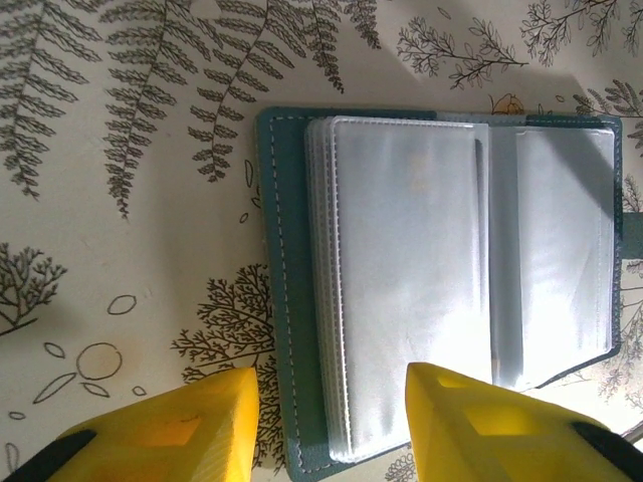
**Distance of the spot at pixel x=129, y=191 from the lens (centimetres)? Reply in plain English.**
Seen from the camera, the spot at pixel x=129, y=191 lies at a depth of 9.1 centimetres.

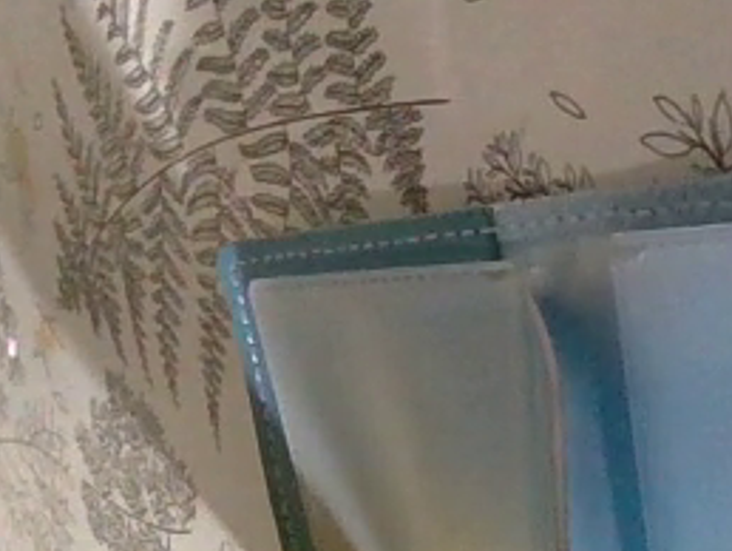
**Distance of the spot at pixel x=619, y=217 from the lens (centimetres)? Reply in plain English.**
Seen from the camera, the spot at pixel x=619, y=217 lies at a depth of 11.2 centimetres.

